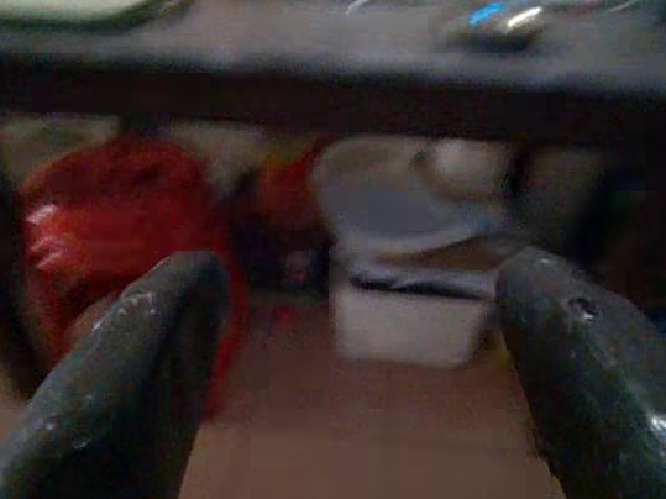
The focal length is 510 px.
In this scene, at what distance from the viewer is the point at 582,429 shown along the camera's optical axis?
70 mm

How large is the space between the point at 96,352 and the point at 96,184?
0.860 metres

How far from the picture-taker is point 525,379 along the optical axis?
0.089 metres

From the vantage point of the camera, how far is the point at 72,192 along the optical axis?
82.0cm

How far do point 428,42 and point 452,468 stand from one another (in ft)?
2.519

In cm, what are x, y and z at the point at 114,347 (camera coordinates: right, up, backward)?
(-2.9, -1.3, -6.6)

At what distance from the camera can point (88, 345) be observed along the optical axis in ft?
0.224

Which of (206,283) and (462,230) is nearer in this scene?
(206,283)

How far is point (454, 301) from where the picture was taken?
944 millimetres

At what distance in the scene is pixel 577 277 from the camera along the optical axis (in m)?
0.085

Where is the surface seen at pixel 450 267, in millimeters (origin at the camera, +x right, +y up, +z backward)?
(223, -34, -958)

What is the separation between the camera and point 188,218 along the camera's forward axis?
833 mm

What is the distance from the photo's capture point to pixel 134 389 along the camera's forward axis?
0.062 meters

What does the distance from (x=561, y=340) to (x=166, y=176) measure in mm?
863

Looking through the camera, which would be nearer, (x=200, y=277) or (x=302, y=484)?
(x=200, y=277)

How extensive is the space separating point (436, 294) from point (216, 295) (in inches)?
34.97

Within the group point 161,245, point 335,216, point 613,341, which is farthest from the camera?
point 335,216

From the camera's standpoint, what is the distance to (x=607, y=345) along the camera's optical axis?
0.226 feet

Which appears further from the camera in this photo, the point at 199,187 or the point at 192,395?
the point at 199,187

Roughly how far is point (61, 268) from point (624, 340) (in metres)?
0.836

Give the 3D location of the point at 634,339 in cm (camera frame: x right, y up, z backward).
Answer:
(4.2, -1.2, -6.9)

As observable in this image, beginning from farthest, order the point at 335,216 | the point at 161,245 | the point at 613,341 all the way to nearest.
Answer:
the point at 335,216 > the point at 161,245 > the point at 613,341

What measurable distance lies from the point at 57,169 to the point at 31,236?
0.125m
